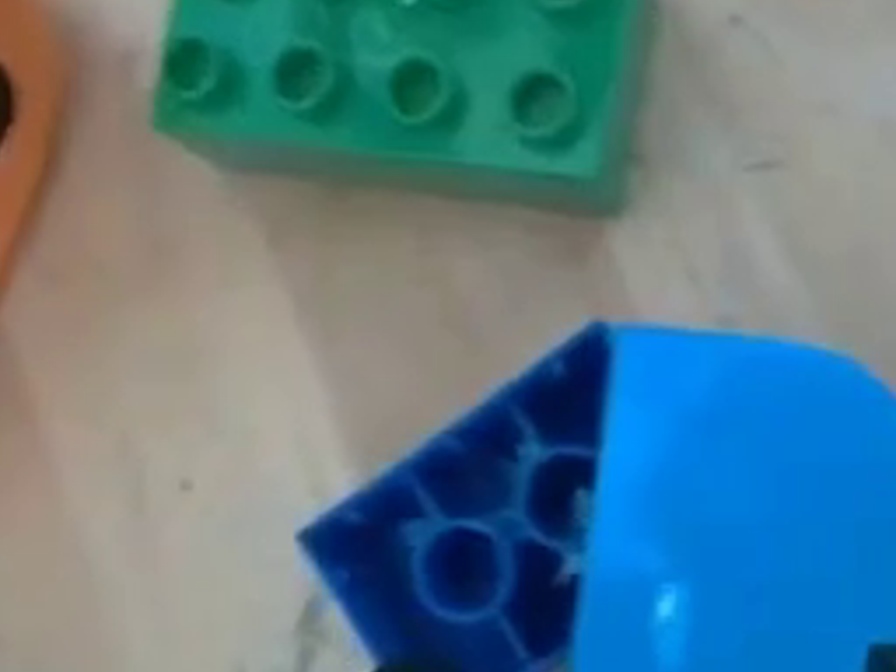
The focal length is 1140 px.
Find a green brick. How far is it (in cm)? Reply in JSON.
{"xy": [404, 50], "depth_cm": 14.3}
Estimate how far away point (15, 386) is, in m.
0.180
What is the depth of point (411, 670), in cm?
10.1
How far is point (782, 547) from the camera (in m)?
0.119
